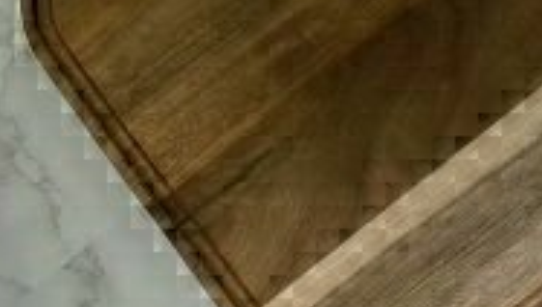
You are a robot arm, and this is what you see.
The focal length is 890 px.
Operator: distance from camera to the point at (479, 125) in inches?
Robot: 16.7 inches
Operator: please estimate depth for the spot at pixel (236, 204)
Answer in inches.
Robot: 17.6 inches
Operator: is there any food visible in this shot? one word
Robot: No
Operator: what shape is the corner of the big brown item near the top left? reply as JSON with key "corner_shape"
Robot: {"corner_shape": "rounded"}
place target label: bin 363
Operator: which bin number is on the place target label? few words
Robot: bin 363
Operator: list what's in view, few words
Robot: brown wooden board, pale marbled surface, lighter greyish wood
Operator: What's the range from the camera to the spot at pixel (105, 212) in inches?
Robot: 18.6 inches
